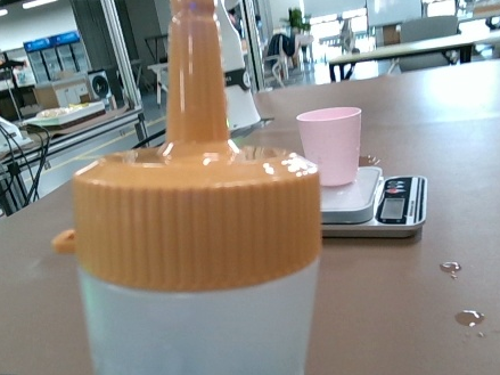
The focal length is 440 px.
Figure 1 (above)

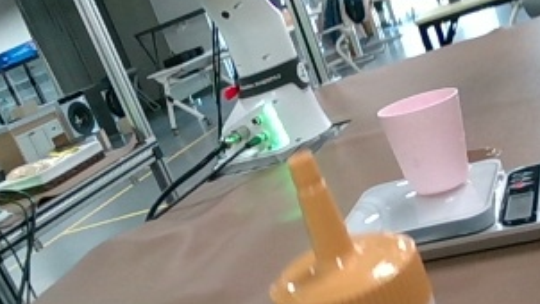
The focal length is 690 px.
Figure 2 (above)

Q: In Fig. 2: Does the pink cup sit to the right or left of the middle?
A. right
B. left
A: A. right
